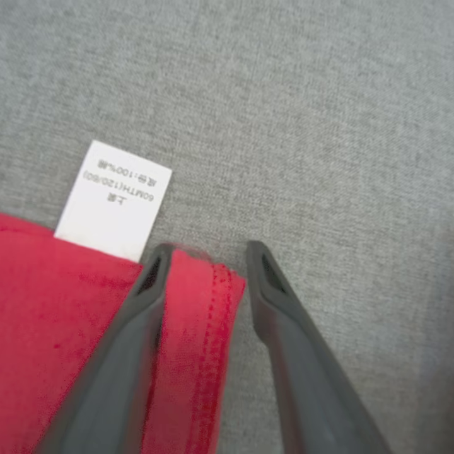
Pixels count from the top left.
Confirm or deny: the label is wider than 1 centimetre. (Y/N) Y
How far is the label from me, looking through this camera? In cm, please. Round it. 10 centimetres
